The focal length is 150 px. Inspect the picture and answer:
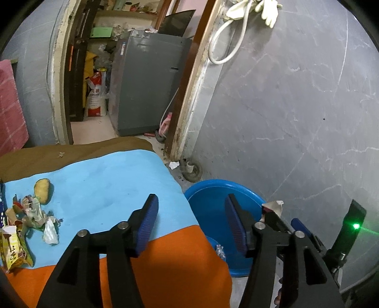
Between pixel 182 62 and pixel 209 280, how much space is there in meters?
1.208

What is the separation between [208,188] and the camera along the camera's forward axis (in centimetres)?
39.0

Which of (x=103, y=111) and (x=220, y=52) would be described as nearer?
(x=220, y=52)

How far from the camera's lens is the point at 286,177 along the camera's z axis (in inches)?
20.23

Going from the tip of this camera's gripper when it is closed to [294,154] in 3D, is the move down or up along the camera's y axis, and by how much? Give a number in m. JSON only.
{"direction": "up", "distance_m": 0.058}

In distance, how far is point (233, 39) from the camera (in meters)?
0.572

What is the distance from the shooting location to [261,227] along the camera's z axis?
70 millimetres

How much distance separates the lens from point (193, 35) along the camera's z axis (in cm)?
81.4

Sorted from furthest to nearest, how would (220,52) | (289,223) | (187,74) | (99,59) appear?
(99,59)
(187,74)
(220,52)
(289,223)

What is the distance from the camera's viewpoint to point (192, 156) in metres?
1.075

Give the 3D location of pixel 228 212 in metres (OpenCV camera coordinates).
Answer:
(0.029, 0.041, 0.103)

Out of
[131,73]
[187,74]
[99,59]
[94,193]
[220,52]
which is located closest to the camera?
[94,193]

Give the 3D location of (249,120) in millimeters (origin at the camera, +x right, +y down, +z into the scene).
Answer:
(285, -186, 639)

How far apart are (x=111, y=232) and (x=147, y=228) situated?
0.028 metres

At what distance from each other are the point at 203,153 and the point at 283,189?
566 mm

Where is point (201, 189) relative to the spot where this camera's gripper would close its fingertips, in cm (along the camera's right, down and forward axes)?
(2.9, 4.3, 24.4)

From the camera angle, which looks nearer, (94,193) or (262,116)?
(94,193)

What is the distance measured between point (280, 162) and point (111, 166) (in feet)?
1.994

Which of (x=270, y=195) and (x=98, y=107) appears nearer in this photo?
(x=270, y=195)

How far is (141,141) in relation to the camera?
0.870 ft

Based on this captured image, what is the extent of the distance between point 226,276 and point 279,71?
0.694 m

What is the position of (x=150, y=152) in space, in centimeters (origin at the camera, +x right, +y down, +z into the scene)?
(-6.8, -1.3, 24.3)

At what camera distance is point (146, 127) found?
1.182 metres

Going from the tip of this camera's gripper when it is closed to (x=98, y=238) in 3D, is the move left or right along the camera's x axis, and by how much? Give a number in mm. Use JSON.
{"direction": "left", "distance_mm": 55}

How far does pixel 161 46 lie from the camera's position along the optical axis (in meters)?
0.777

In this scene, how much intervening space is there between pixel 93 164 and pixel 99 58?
152.7cm

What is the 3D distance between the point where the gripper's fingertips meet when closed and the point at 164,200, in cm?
5.0
